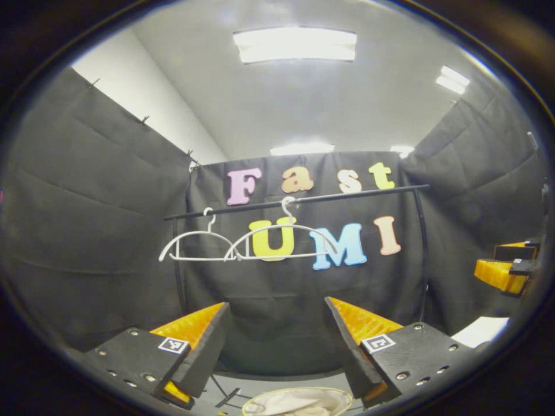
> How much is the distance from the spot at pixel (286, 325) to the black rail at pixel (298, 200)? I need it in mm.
940mm
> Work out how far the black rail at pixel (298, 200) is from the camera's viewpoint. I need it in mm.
579mm
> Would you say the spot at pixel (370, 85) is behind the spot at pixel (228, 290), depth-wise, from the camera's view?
Yep
